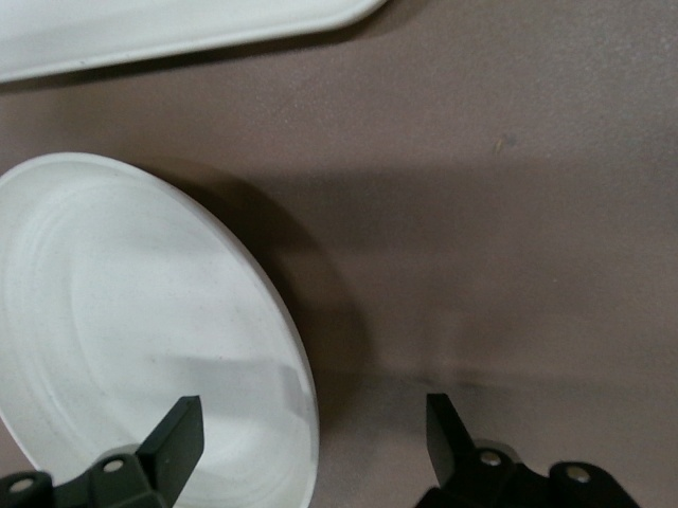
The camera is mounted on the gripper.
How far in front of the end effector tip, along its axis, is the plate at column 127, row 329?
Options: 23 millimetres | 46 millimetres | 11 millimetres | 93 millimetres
46 millimetres
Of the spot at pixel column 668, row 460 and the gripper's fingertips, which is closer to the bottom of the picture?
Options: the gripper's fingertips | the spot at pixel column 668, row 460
the spot at pixel column 668, row 460
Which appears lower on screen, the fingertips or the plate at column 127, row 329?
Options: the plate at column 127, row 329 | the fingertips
the fingertips
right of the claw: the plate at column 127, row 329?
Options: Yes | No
No
